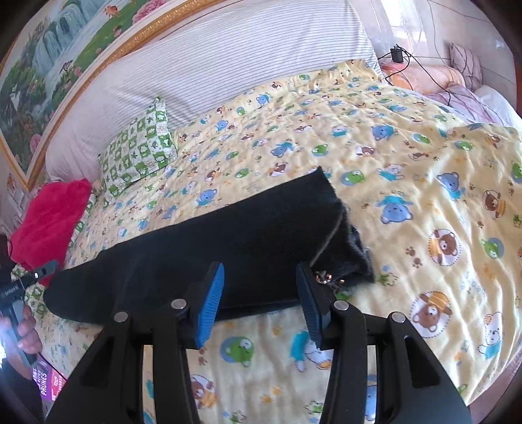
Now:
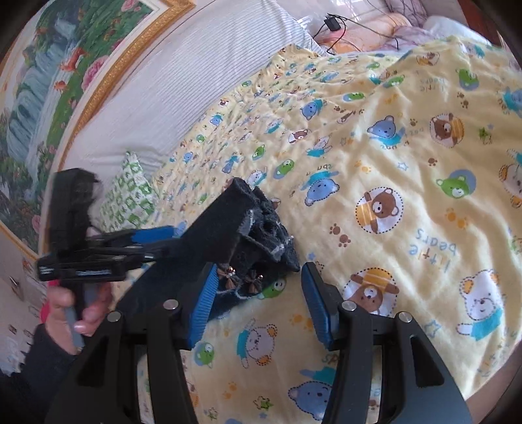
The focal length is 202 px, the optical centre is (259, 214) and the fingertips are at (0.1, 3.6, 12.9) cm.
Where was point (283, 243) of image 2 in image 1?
[364, 250]
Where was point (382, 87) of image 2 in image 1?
[454, 145]
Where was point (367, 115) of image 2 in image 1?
[440, 164]
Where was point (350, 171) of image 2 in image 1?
[424, 207]
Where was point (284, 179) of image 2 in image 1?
[353, 188]
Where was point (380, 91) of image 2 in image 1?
[452, 148]
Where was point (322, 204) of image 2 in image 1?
[397, 226]
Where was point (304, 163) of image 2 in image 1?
[377, 182]
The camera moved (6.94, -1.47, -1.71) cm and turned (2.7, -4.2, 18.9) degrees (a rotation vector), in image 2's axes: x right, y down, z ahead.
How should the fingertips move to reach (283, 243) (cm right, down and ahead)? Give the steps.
Match in image 1: (364, 250)
Lens distortion: too large to triangulate
Estimated depth ≈ 13.3 cm
Right of the camera = (x - centre x) * depth / focal length = (283 - 259) * 13.3 / 202 = 1.6 cm
Down from the camera = (y - centre y) * depth / focal length = (243 - 214) * 13.3 / 202 = 1.9 cm
Offset = (right, down, depth) - fingertips = (1.6, 1.9, 13.3) - (0.1, 3.6, 12.9) = (1.5, -1.7, 0.4) cm
Between the fingers? maybe
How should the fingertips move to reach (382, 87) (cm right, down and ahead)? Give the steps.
Match in image 1: (454, 145)
Lens distortion: too large to triangulate
Estimated depth ≈ 13.7 cm
Right of the camera ≈ 11.9 cm
Down from the camera ≈ -12.2 cm
Offset = (right, down, depth) - fingertips = (11.9, -12.2, 13.7) - (0.1, 3.6, 12.9) = (11.8, -15.8, 0.8) cm
Between the fingers? no
